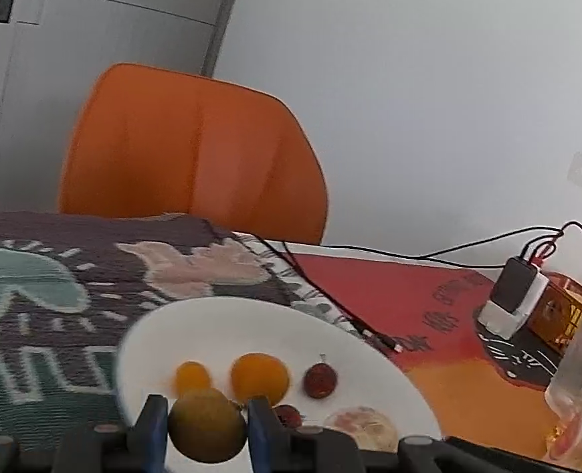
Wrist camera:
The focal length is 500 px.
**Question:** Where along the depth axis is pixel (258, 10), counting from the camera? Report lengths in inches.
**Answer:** Roughly 61.0 inches

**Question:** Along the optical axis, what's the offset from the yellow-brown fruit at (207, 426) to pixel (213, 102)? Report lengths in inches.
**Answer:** Roughly 28.3 inches

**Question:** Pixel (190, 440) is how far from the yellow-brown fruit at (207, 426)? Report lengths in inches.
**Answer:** Roughly 0.2 inches

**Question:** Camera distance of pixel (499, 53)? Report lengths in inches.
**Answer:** Roughly 34.9 inches

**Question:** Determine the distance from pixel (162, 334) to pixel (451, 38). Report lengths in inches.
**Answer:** Roughly 37.2 inches

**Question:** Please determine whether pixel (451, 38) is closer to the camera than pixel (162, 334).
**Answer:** No

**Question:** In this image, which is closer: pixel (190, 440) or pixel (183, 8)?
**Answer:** Pixel (190, 440)

